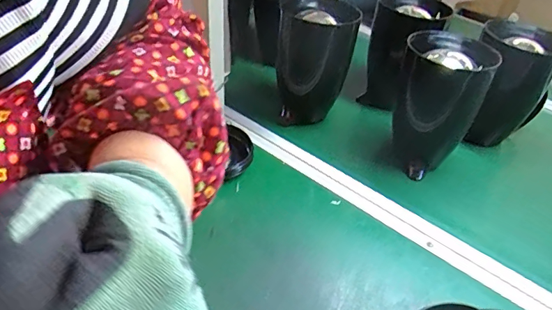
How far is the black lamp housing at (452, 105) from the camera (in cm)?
66.5
